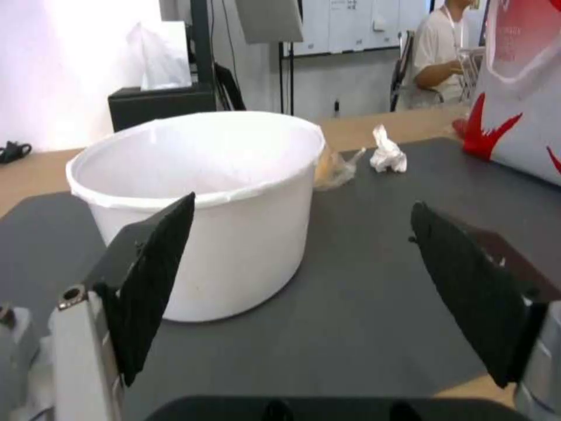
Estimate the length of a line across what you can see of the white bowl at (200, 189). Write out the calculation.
Actual span ≈ 21.4 cm
Opposite edges: (188, 115), (221, 317)
Span in the image = √((221 − 188)² + (317 − 115)²) = 205 px
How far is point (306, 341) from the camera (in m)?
0.219
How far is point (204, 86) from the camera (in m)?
0.615
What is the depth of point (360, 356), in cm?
20.6
